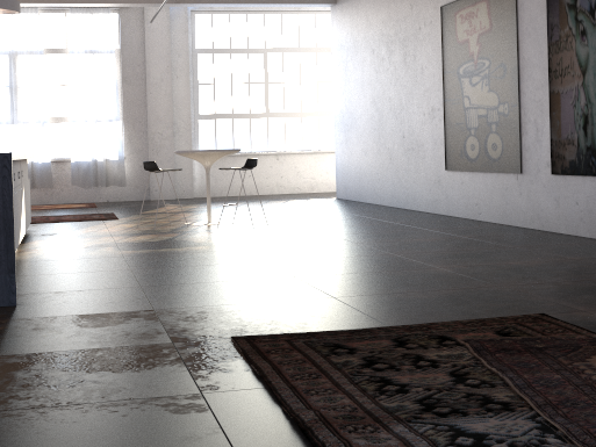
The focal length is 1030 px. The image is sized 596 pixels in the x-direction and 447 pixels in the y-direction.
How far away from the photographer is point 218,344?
4992mm

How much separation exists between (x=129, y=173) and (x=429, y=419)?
17.3 m

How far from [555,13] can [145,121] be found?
1158 cm

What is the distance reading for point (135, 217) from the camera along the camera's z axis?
49.0ft

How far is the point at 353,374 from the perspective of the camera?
415 centimetres

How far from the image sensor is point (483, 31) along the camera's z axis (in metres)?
11.8

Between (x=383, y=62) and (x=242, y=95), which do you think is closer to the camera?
(x=383, y=62)

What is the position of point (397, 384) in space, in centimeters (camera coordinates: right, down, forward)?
(38, 61, 395)

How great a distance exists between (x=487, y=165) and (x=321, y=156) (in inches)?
373

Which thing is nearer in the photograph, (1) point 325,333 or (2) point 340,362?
(2) point 340,362

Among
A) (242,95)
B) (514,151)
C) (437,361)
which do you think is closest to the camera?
(437,361)

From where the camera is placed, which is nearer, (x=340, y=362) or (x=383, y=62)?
(x=340, y=362)

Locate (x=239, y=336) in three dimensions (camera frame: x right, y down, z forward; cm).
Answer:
(-29, 55, 514)

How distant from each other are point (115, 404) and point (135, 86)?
16744mm

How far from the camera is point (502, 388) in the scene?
383cm

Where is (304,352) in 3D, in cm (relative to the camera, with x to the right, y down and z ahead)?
(3, 57, 462)

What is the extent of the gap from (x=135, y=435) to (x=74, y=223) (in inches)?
432

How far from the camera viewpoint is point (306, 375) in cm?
416

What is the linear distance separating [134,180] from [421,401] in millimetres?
16974

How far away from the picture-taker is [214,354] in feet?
15.6

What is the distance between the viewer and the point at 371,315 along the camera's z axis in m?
5.68

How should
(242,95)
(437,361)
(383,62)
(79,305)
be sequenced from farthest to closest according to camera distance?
(242,95), (383,62), (79,305), (437,361)

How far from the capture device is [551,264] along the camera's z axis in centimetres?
770
